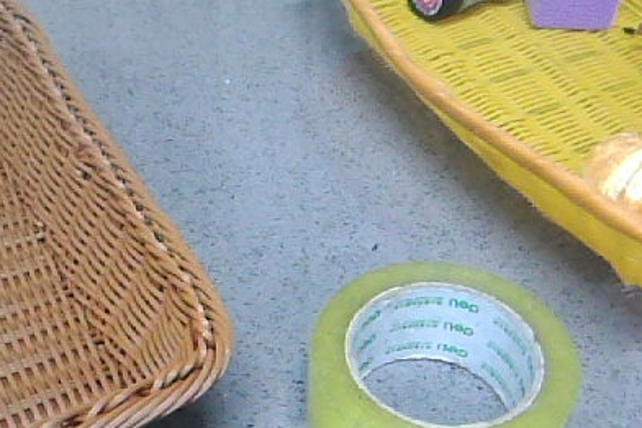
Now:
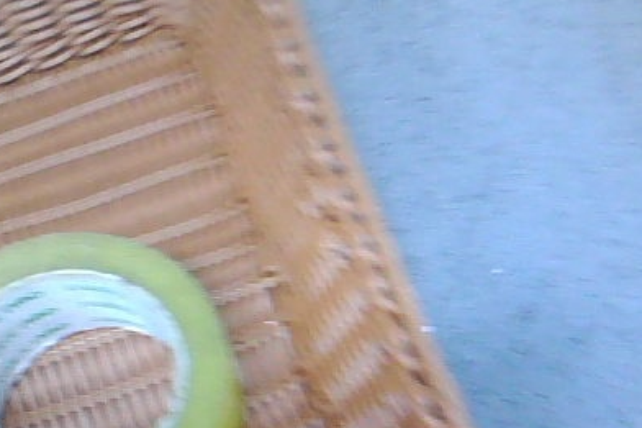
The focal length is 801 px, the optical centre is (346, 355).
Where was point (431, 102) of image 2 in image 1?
[176, 143]
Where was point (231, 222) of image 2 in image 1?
[10, 205]
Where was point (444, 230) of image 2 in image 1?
[190, 211]
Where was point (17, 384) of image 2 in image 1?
out of view
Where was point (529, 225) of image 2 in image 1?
[256, 204]
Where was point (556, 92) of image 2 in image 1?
[270, 134]
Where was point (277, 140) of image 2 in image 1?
[40, 124]
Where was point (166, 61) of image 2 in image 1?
out of view
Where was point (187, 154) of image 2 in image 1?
out of view
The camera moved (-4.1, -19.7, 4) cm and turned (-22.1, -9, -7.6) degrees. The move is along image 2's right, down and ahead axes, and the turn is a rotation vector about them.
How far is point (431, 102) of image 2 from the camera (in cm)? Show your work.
Same point in image 1: (176, 143)
Lens distortion: small
With the camera's turn undone = (176, 143) rotated by (22.1, 9, 7.6) degrees = (342, -255)
Shift in y = -255 - 102 = -357 px
Pixels from centre = -255 - 355 = -610 px
Depth = (focal length × move down - pixels from centre × move ahead) / shift = (801 × (-19.7) - (-610) × 4) / (-357) = (-15779.7 - (-2440)) / (-357) = -13339.7 / (-357) = 37.4 cm
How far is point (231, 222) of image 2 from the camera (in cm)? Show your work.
Same point in image 1: (10, 205)
Lens distortion: small
With the camera's turn undone = (10, 205) rotated by (22.1, 9, 7.6) degrees = (154, -183)
Shift in y = -183 - 222 = -405 px
Pixels from centre = -183 - 355 = -538 px
Depth = (focal length × move down - pixels from centre × move ahead) / shift = (801 × (-19.7) - (-538) × 4) / (-405) = (-15779.7 - (-2152)) / (-405) = -13627.7 / (-405) = 33.6 cm
